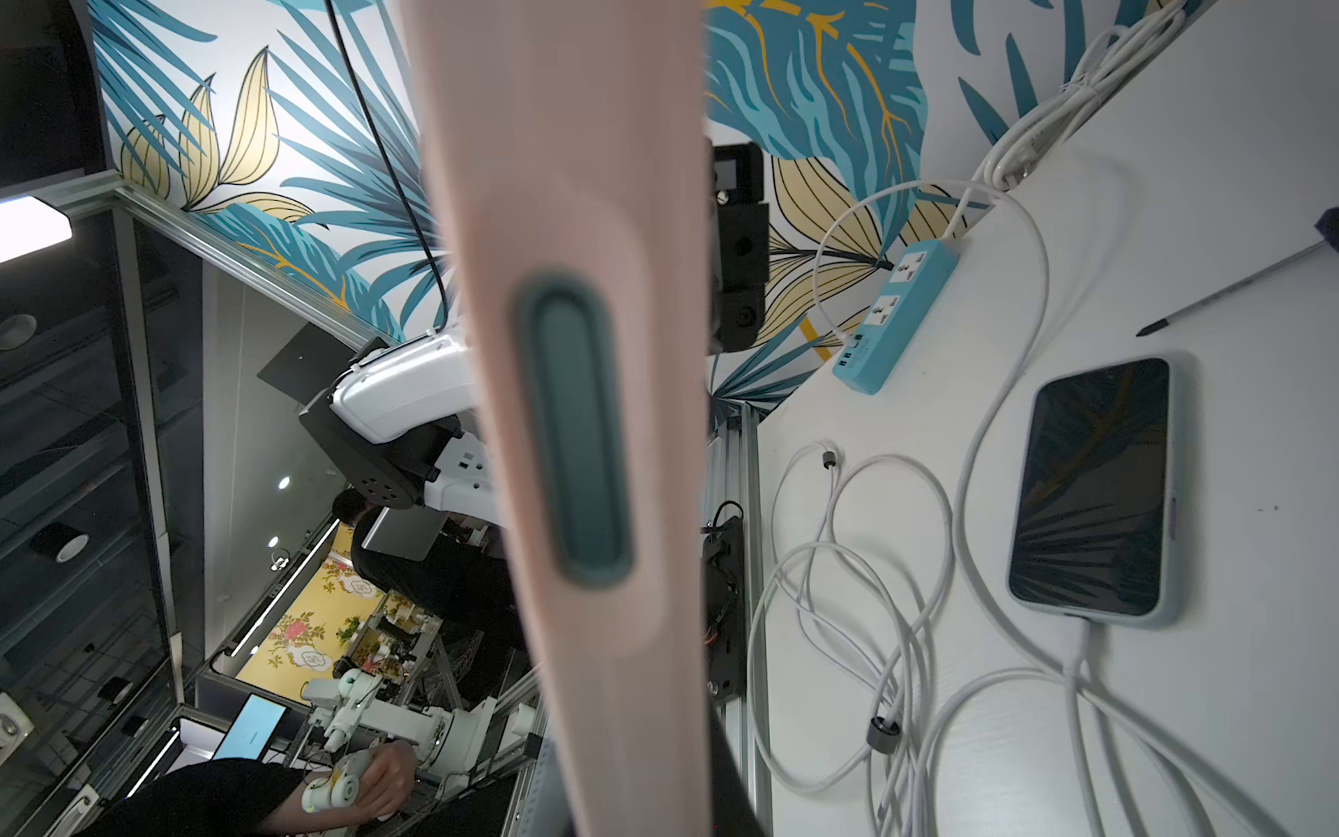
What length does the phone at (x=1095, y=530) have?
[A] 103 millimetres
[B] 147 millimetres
B
